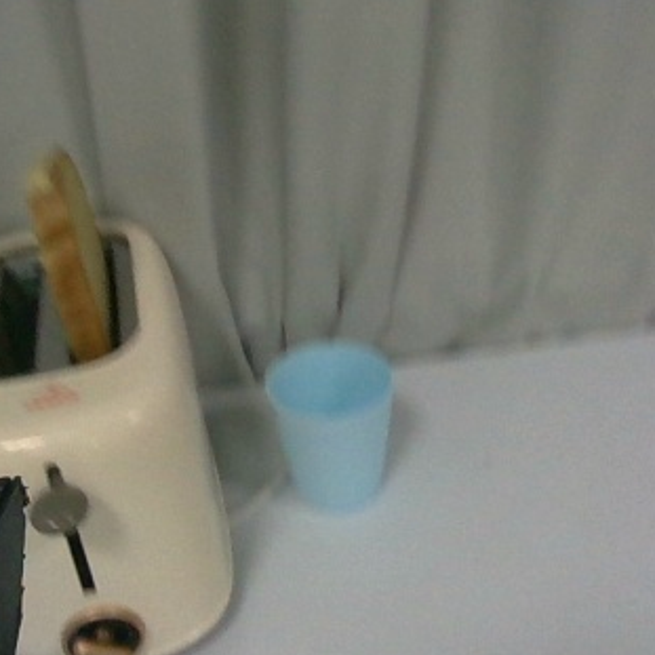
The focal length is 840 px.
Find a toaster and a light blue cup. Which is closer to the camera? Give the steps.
Toaster: pixel (102, 437), depth ≈ 36.5 cm
Light blue cup: pixel (331, 388), depth ≈ 52.8 cm
Comparison: 36.5 < 52.8
Closer: toaster
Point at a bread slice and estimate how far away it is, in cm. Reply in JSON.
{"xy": [60, 205], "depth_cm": 40.4}
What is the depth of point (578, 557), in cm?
47.4
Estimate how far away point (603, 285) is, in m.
0.61
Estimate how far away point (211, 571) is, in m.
0.43
